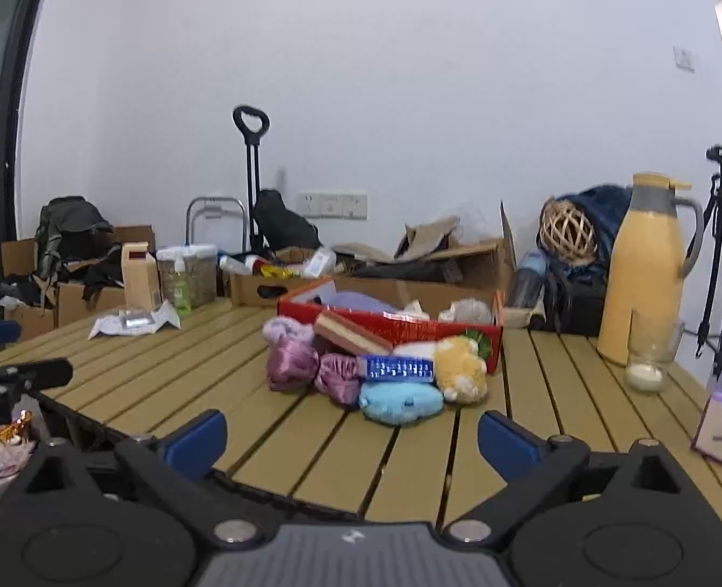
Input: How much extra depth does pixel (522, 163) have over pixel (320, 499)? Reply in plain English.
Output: About 88.0 cm further away.
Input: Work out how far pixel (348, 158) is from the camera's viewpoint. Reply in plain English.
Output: 131.5 cm or so.
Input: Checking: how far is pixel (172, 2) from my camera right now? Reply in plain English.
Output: It's about 131.9 cm away.
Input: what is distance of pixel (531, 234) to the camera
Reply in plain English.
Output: 119.6 cm, roughly.
